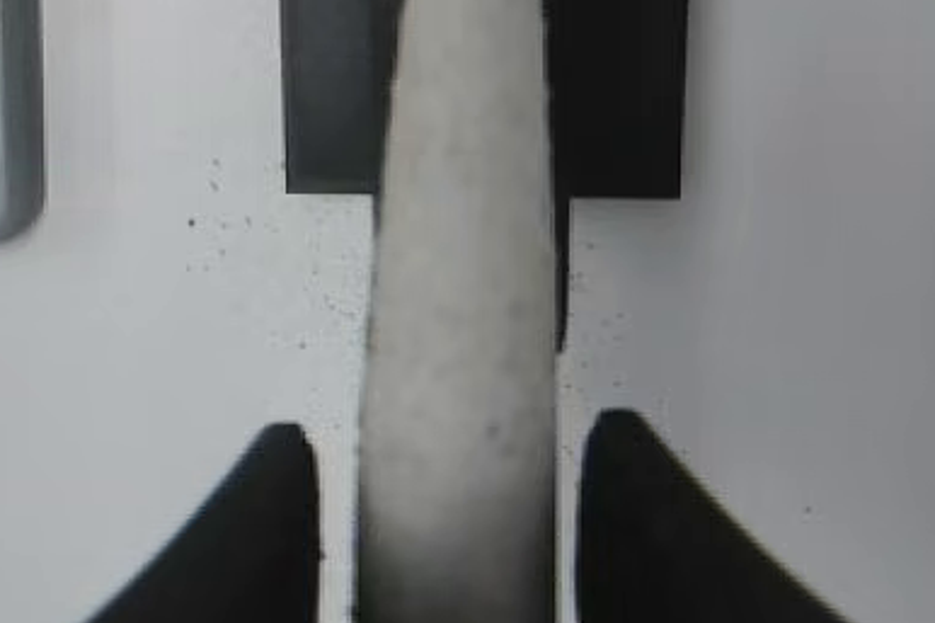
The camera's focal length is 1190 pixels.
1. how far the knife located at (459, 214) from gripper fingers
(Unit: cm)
The fingertips are 3.8 cm from the knife located at (459, 214).
